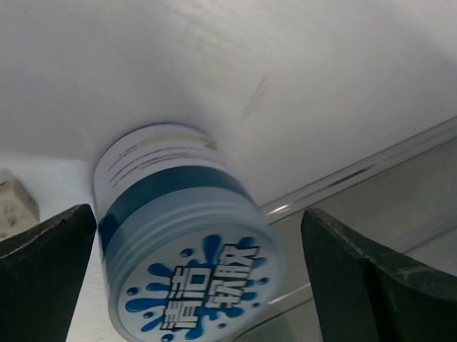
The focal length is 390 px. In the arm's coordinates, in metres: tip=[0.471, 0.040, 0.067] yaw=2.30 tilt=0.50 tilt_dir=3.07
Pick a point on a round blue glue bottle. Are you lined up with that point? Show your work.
Round blue glue bottle: at (194, 262)
Going straight down, the gripper lands at: (196, 215)
Offset right in the image ≈ -0.008 m
Offset up in the image ≈ 0.000 m
Image right, in the arm's axes = (cos(yaw), sin(yaw)) = (cos(2.30), sin(2.30)) = (-0.666, 0.746)
Image up, in the arm's axes = (-sin(yaw), cos(yaw)) = (-0.746, -0.666)
Move = offset right × image right + offset up × image up = -0.008 × (-0.666, 0.746) + 0.000 × (-0.746, -0.666) = (0.005, -0.006) m
New position = tip + move = (0.471, 0.040) + (0.005, -0.006) = (0.476, 0.034) m
Distance to move = √(0.005² + (-0.006)²) = 0.008 m
Lined up (within 0.02 m)? 0.008 < 0.02, so yes
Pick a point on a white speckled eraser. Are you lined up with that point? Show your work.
White speckled eraser: at (5, 212)
Going straight down, the gripper lands at: (196, 215)
Offset right in the image ≈ -0.072 m
Offset up in the image ≈ -0.009 m
Image right, in the arm's axes = (cos(yaw), sin(yaw)) = (cos(2.30), sin(2.30)) = (-0.666, 0.746)
Image up, in the arm's axes = (-sin(yaw), cos(yaw)) = (-0.746, -0.666)
Move = offset right × image right + offset up × image up = -0.072 × (-0.666, 0.746) + (-0.009) × (-0.746, -0.666) = (0.055, -0.048) m
New position = tip + move = (0.471, 0.040) + (0.055, -0.048) = (0.526, -0.008) m
Distance to move = √(0.055² + (-0.048)²) = 0.073 m
Lined up (within 0.02 m)? 0.073 ≥ 0.02, so no
